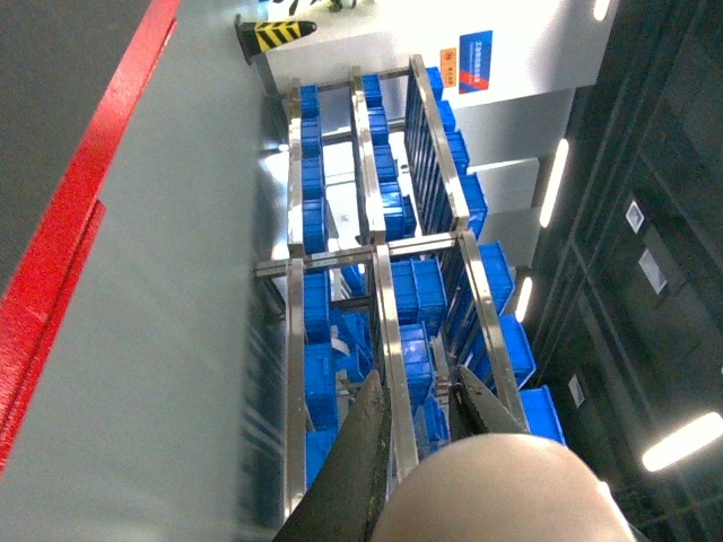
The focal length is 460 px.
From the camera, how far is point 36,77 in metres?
0.251

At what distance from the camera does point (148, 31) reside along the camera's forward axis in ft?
1.307

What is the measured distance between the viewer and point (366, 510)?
7.1 centimetres

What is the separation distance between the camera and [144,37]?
1.262ft

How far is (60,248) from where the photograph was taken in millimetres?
261

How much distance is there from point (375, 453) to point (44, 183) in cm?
26.0

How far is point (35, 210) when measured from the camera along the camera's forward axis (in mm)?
247

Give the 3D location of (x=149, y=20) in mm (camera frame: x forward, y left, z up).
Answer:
(393, 193, 230)

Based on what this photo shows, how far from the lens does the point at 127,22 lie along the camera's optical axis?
0.347 m

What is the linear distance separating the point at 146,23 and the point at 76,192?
0.199 metres

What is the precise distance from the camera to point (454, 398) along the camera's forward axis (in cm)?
9.9

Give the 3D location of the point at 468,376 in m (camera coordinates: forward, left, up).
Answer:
(0.113, -0.024, -0.023)

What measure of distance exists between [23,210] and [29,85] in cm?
6.9

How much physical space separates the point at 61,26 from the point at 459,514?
351 millimetres

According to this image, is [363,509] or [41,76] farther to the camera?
[41,76]

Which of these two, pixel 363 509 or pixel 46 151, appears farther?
pixel 46 151

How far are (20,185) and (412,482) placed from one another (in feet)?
0.851

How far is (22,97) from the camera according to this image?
239 mm

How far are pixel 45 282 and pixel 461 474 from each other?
0.865ft

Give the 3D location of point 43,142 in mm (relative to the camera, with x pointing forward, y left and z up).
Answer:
(245, 178, 77)

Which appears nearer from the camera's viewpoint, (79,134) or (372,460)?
(372,460)
